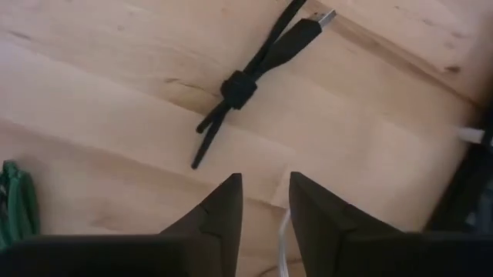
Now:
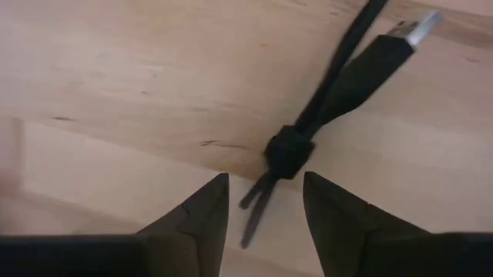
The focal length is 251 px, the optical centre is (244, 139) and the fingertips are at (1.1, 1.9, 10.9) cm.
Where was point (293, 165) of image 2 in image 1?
[242, 98]
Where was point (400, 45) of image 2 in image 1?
[315, 25]
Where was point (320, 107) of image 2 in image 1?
[262, 59]
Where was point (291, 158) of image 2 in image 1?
[240, 93]
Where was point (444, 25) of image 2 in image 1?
[335, 24]
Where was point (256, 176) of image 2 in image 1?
[207, 112]
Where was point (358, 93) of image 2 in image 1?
[287, 53]
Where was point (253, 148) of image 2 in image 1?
[207, 89]
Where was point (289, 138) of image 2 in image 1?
[240, 78]
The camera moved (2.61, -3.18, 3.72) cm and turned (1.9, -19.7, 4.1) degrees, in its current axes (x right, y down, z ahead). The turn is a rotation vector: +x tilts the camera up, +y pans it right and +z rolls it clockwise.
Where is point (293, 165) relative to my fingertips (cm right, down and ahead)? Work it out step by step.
In image 1: (242, 98)
Lens distortion: small
Corrected for the turn = (242, 98) rotated by (-1.9, 19.7, -4.1) degrees = (328, 102)
Parallax in y = 102 - 165 = -63 px
Pixels from centre = 102 - 139 = -37 px
Depth = (focal length × move down - pixels from centre × move ahead) / parallax = (251 × (-3.18) - (-37) × 3.72) / (-63) = (-798.18 - (-137.64)) / (-63) = -660.54 / (-63) = 10.5 cm
Right of the camera = (x - centre x) × depth / focal length = (293 - 244) × 10.5 / 251 = 2.0 cm
Down from the camera = (y - centre y) × depth / focal length = (165 - 139) × 10.5 / 251 = 1.1 cm
Offset = (right, down, depth) - fingertips = (2.0, 1.1, 10.5) - (1.1, 1.9, 10.9) = (0.9, -0.8, -0.4) cm
Between the fingers? yes
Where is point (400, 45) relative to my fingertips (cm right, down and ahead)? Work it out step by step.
In image 1: (315, 25)
Lens distortion: small
Corrected for the turn = (315, 25) rotated by (-1.9, 19.7, -4.1) degrees = (410, 7)
Parallax in y = 7 - 45 = -38 px
Pixels from centre = 7 - 139 = -132 px
Depth = (focal length × move down - pixels from centre × move ahead) / parallax = (251 × (-3.18) - (-132) × 3.72) / (-38) = (-798.18 - (-491.04)) / (-38) = -307.14 / (-38) = 8.1 cm
Right of the camera = (x - centre x) × depth / focal length = (400 - 244) × 8.1 / 251 = 5.0 cm
Down from the camera = (y - centre y) × depth / focal length = (45 - 139) × 8.1 / 251 = -3.0 cm
Offset = (right, down, depth) - fingertips = (5.0, -3.0, 8.1) - (1.1, 1.9, 10.9) = (3.9, -4.9, -2.8) cm
Between the fingers? no
